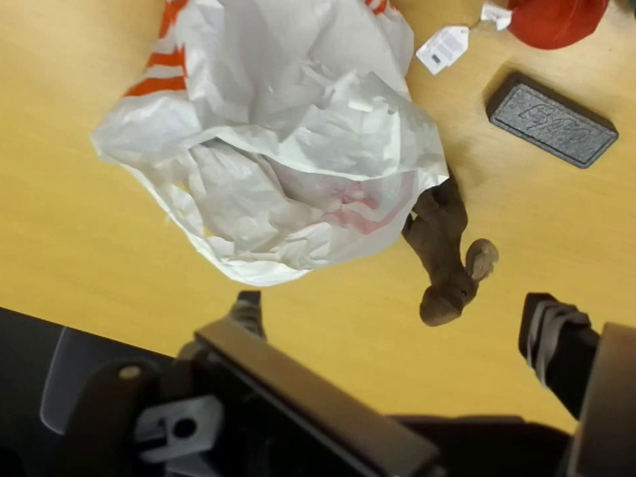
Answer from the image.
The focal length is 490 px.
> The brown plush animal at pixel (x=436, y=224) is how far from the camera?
The brown plush animal at pixel (x=436, y=224) sits about 53.5cm away.
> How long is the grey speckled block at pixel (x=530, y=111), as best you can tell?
About 13.2cm, I think.
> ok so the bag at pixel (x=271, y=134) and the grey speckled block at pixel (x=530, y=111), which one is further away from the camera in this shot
The grey speckled block is further away.
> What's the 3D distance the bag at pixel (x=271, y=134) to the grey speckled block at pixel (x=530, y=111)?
Close to 30.6cm.
